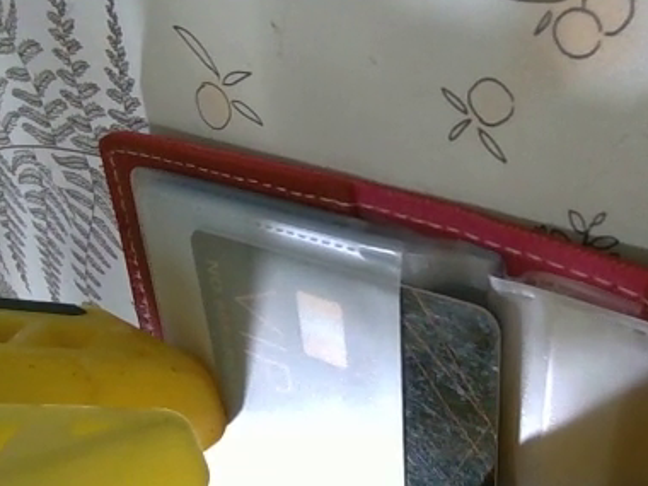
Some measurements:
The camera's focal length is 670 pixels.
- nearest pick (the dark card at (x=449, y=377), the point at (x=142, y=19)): The dark card at (x=449, y=377)
